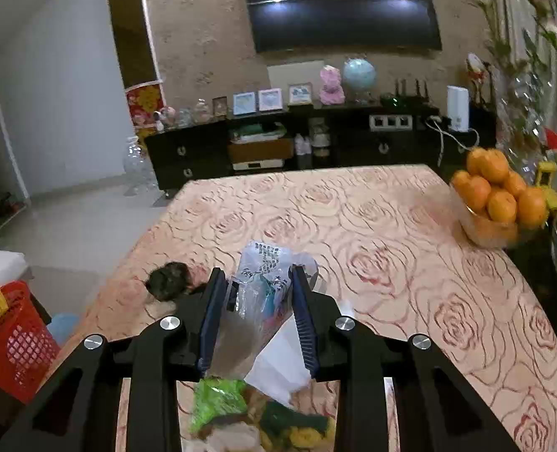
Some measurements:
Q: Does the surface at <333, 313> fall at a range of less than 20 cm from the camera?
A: yes
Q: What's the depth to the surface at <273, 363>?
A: It's 19.4 cm away.
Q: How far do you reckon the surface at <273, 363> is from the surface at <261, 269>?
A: That's roughly 10.8 cm.
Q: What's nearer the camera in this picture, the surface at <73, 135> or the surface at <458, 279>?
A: Closer: the surface at <458, 279>
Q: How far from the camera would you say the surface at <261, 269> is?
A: About 13.8 cm.
